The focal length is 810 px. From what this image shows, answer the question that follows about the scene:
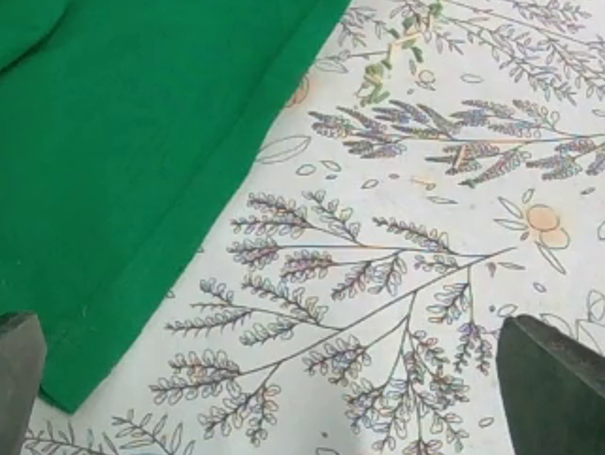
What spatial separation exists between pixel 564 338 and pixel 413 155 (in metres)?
0.150

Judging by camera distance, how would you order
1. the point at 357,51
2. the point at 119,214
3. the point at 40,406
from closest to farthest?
1. the point at 40,406
2. the point at 119,214
3. the point at 357,51

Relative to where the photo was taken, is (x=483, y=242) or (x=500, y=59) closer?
(x=483, y=242)

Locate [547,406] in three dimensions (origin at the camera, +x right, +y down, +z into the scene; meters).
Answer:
(0.038, 0.028, 0.125)

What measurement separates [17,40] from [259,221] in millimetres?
100

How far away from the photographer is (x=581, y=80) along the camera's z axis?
30.1 cm

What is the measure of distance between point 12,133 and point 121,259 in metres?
0.058

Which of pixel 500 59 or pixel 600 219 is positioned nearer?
pixel 600 219

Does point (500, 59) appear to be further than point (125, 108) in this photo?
Yes

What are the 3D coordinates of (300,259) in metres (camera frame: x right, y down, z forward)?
(-0.001, 0.010, 0.251)

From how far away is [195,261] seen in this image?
9.72 inches

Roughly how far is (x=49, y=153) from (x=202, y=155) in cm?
4.8

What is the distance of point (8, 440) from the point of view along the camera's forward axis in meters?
0.132

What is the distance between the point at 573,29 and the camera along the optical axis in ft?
1.034

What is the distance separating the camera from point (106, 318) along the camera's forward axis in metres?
0.230

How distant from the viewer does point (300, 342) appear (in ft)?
0.773

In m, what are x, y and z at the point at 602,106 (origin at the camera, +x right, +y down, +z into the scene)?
(0.108, -0.044, 0.294)

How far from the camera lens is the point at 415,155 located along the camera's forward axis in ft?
0.903

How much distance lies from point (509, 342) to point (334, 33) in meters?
0.184

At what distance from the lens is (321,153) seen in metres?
0.273

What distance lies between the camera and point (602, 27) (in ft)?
1.041

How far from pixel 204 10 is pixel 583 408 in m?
0.217

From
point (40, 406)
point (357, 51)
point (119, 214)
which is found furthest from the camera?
point (357, 51)
